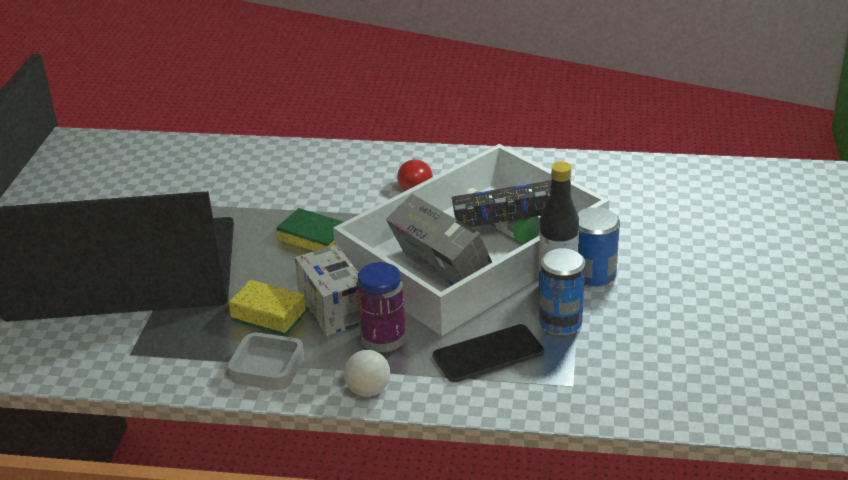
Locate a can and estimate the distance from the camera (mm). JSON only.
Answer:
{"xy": [599, 245], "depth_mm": 1938}

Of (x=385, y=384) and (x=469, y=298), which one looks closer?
(x=385, y=384)

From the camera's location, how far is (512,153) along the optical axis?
219.4 centimetres

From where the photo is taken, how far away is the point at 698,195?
220.1cm

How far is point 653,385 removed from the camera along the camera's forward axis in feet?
5.883

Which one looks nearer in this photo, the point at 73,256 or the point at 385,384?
the point at 385,384

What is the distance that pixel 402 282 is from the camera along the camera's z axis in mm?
1838

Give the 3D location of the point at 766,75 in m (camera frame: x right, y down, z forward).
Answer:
(1.148, -0.551, 4.154)

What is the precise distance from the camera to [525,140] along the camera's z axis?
401.7 centimetres

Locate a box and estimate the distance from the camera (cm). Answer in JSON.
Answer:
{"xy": [501, 204], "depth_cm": 204.1}

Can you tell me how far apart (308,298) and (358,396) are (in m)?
0.220

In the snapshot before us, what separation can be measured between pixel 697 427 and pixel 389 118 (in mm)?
2586

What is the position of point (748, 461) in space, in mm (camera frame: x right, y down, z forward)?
(443, 303, 1694)

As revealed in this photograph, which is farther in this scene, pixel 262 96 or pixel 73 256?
pixel 262 96

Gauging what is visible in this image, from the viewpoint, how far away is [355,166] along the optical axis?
91.42 inches

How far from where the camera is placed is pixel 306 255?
1955mm

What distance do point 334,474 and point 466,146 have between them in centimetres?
88.8

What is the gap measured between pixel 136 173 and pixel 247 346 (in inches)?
23.71

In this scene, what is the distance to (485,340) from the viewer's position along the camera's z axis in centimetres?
187.6
